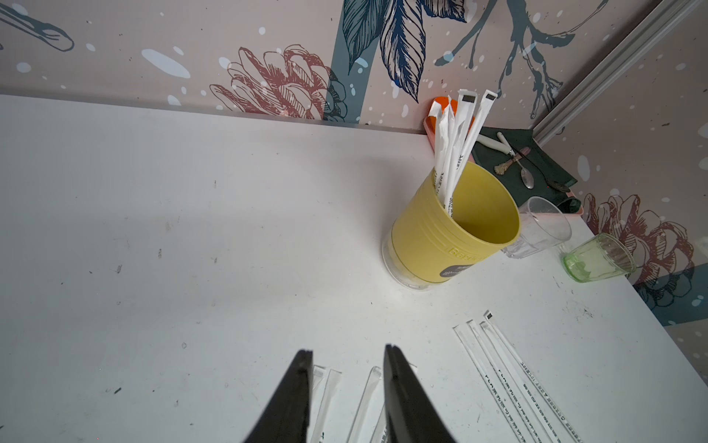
How far left or right should I steer the arm to line up with the yellow cup at (433, 245)?
Answer: That's 97 millimetres to the right.
Is the yellow cup at (433, 245) still farther away than 100 millimetres along the line the tool tip is pointing? (Y/N)
Answer: Y
